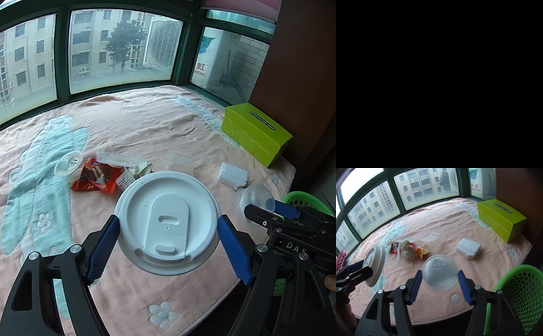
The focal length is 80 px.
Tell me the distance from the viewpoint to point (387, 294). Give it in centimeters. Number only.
6
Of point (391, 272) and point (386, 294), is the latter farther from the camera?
No.
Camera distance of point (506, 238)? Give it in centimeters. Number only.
21
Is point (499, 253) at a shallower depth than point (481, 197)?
Yes.
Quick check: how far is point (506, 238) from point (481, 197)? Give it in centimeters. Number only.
82
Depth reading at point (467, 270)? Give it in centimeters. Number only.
20
